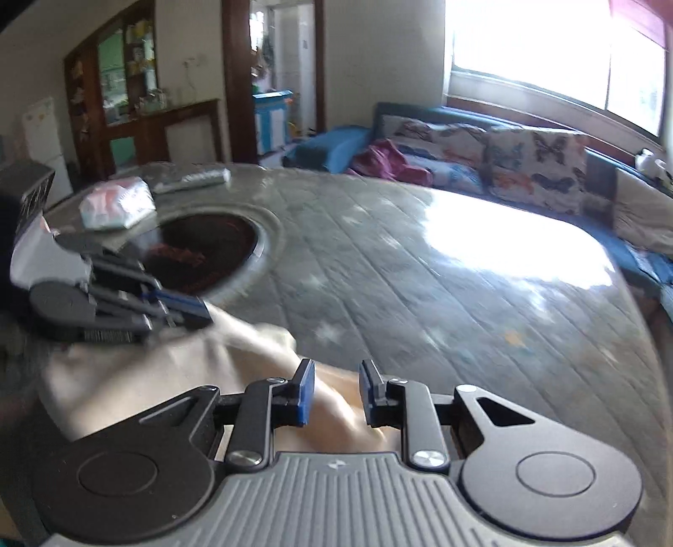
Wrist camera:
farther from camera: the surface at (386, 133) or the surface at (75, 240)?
The surface at (386, 133).
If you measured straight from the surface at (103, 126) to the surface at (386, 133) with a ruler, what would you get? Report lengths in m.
3.80 m.
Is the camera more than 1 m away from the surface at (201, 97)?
Yes.
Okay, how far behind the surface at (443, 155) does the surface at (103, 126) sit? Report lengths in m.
1.32 m.
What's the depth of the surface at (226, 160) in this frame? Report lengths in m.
2.37 m.
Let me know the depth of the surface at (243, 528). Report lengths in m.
0.04 m.
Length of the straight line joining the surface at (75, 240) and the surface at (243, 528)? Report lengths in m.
0.26 m.
